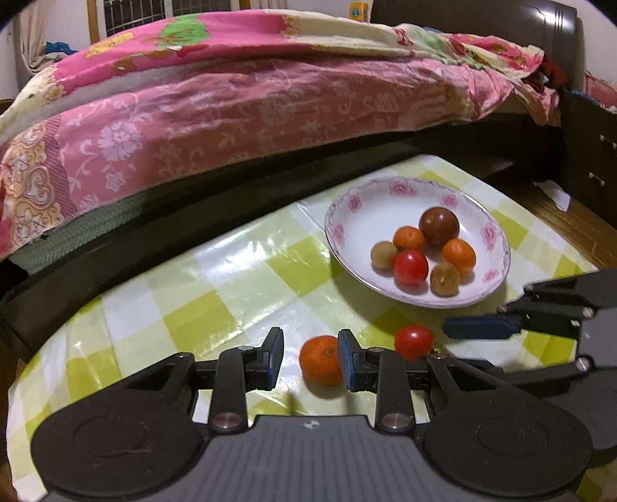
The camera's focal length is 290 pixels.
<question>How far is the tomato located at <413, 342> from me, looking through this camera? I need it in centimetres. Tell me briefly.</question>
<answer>The camera is separated from the tomato located at <413, 342> by 18.7 cm.</answer>
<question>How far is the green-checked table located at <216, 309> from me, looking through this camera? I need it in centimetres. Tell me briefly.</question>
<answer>The camera is separated from the green-checked table located at <216, 309> by 23.6 cm.</answer>
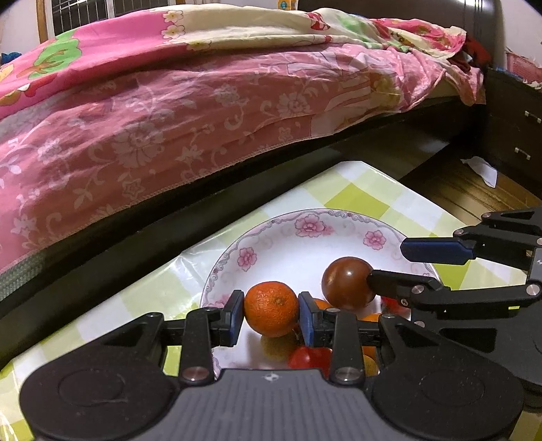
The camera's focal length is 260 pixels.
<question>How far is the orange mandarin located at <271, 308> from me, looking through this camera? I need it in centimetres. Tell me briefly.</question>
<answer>The camera is separated from the orange mandarin located at <271, 308> by 13.2 cm.</answer>
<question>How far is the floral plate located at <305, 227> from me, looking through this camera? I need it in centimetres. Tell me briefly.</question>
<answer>The camera is separated from the floral plate located at <305, 227> by 22.9 cm.</answer>
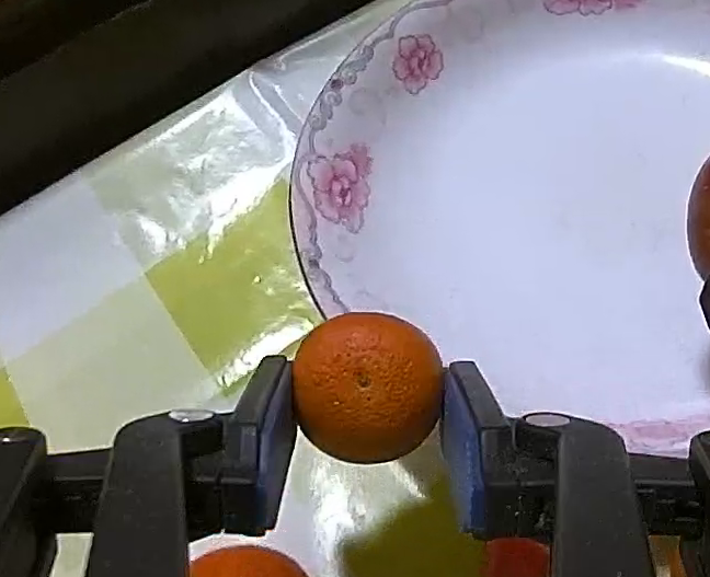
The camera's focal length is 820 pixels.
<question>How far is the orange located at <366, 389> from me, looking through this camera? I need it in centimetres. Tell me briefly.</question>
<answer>The camera is separated from the orange located at <366, 389> by 14.3 cm.</answer>
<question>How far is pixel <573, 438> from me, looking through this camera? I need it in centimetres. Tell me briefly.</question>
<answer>The camera is separated from pixel <573, 438> by 10.3 cm.</answer>
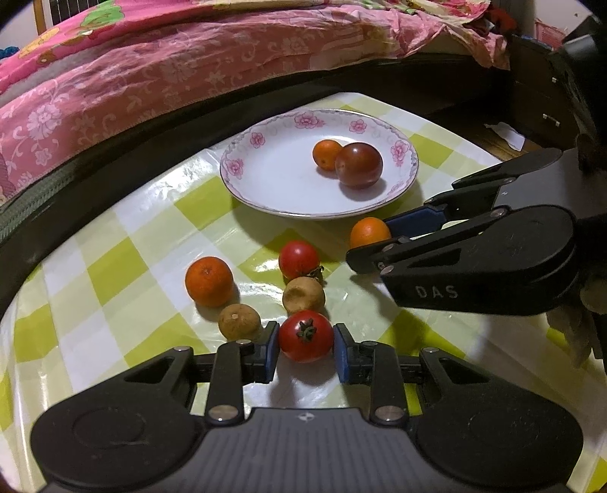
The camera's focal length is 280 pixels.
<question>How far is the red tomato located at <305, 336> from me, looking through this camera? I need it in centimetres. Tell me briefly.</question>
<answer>The camera is separated from the red tomato located at <305, 336> by 13.3 cm.</answer>
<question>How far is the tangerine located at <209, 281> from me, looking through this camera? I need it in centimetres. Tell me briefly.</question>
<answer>The camera is separated from the tangerine located at <209, 281> by 17.4 cm.</answer>
